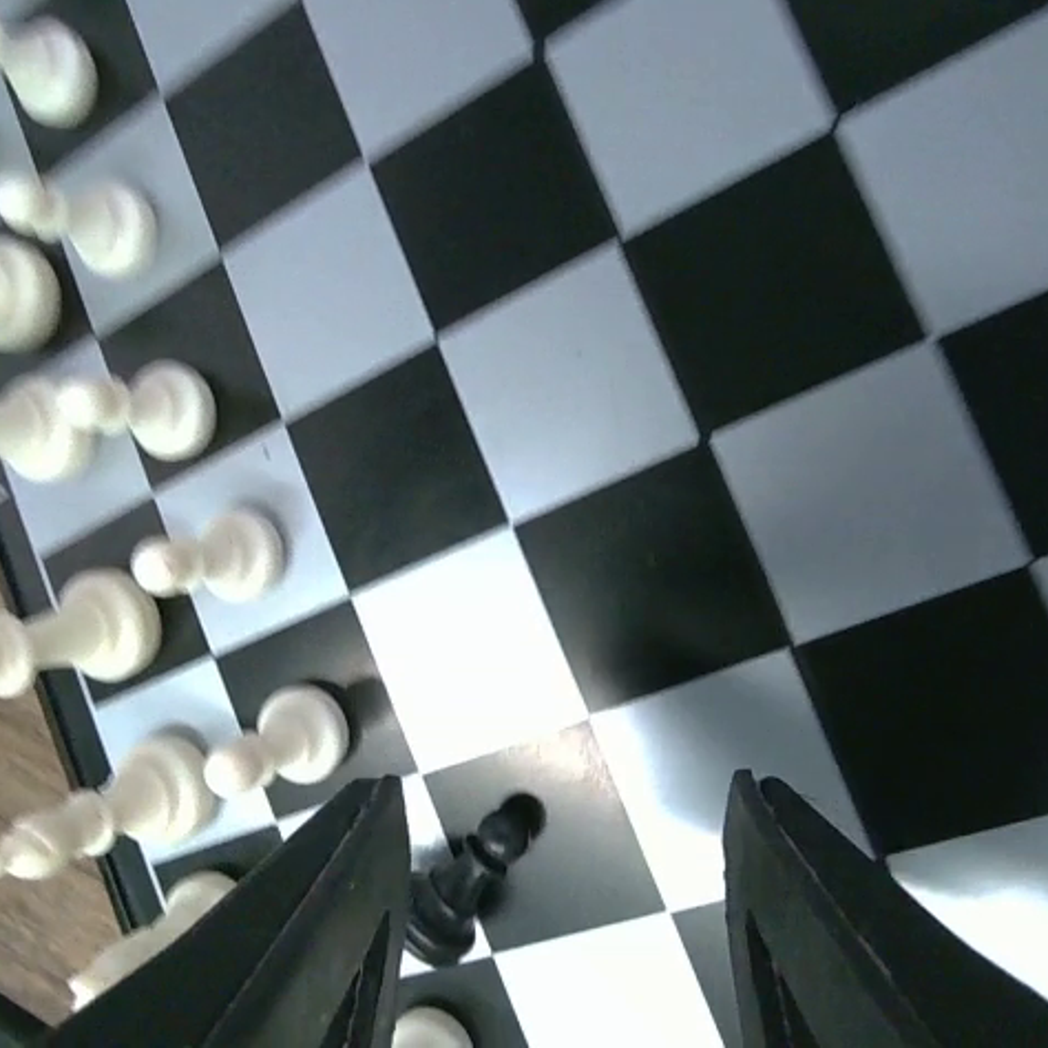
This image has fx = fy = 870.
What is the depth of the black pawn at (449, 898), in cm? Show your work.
Real size ≈ 2.6 cm
Edge pixels: (417, 955), (507, 800)
Size in pixels = sqrt((507 - 417)^2 + (955 - 800)^2) = 179 px
Distance from the camera = focal length * real size / size in pixels = 870 * 2.6 / 179 = 12.6 cm
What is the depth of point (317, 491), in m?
0.145
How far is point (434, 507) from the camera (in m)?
0.138
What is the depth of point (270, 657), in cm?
15.1
